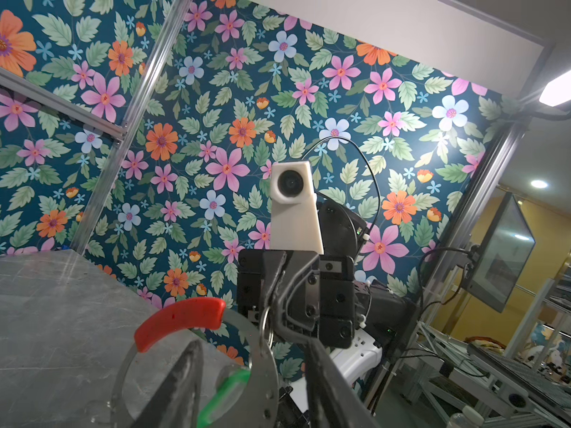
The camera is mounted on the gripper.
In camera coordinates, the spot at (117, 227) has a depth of 0.76 m.
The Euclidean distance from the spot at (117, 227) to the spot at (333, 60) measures 0.85 m.
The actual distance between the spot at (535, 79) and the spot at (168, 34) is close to 1.11 m.
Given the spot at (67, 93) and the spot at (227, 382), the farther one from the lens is the spot at (67, 93).
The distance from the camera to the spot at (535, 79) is 0.80 m.
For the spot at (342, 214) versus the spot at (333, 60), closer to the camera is the spot at (342, 214).
